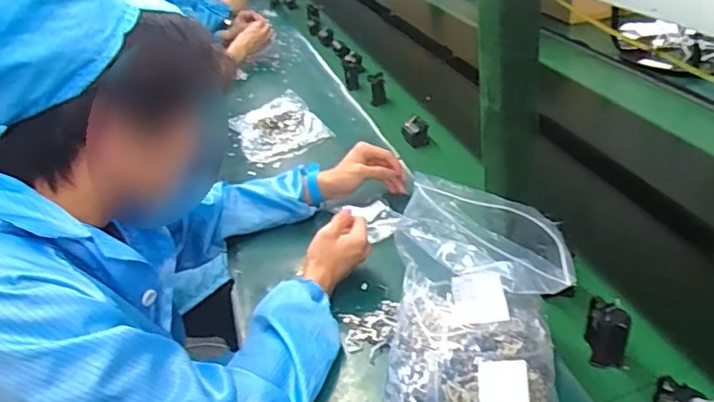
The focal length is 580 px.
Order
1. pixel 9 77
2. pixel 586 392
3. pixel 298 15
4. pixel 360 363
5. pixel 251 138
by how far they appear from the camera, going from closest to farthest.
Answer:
pixel 9 77
pixel 586 392
pixel 360 363
pixel 251 138
pixel 298 15

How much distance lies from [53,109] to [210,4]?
164.5 cm

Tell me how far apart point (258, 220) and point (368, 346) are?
0.327m

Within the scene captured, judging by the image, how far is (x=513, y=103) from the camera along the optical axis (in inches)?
21.00

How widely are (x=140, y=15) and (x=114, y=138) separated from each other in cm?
12.7

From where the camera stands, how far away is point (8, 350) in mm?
498

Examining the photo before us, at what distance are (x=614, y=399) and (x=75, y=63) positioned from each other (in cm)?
64.2

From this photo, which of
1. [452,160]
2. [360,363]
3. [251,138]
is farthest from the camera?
[251,138]

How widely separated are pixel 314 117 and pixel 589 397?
34.78 inches

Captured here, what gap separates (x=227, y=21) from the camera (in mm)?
2117

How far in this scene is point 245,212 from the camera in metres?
0.957

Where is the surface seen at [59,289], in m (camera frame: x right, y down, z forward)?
(-0.256, 0.077, 0.523)

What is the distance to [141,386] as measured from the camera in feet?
1.808

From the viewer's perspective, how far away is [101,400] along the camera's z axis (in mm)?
528

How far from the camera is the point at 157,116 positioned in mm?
635

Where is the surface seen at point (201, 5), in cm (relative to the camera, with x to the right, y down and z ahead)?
(-53.3, -67.5, 206.6)

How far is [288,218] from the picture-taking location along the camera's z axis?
37.95 inches

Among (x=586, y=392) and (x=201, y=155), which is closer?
(x=586, y=392)

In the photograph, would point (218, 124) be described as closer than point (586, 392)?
No

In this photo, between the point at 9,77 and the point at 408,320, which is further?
the point at 408,320

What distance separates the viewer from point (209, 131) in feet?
2.332

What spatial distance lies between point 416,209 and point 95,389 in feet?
1.144

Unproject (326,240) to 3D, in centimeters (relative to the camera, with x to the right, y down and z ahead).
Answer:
(-4.0, 5.3, 77.4)
